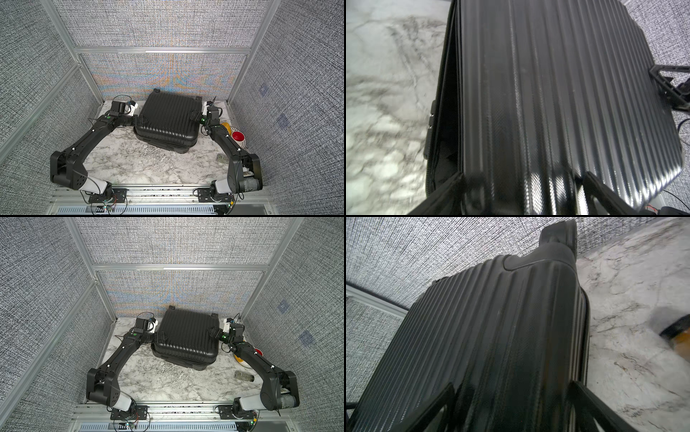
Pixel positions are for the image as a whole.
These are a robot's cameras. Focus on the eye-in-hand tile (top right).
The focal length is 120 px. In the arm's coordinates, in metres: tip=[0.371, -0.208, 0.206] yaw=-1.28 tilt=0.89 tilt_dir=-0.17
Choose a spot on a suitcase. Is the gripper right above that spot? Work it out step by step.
Suitcase: pixel (550, 93)
Going straight down, the gripper lands at: (521, 177)
Error right in the picture ≈ 0.014 m
Error up in the picture ≈ 0.061 m
Picture right, in the arm's axes = (cos(yaw), sin(yaw)) = (cos(-1.28), sin(-1.28)) = (0.287, -0.958)
Picture up, in the arm's axes = (-sin(yaw), cos(yaw)) = (0.958, 0.287)
Move = error right × picture right + error up × picture up = 0.014 × (0.287, -0.958) + 0.061 × (0.958, 0.287) = (0.062, 0.004) m
Goal = tip + move = (0.371, -0.208) + (0.062, 0.004) = (0.433, -0.204) m
Length of the move = √(0.062² + 0.004²) = 0.062 m
Lined up (within 0.02 m)? 0.062 ≥ 0.02, so no
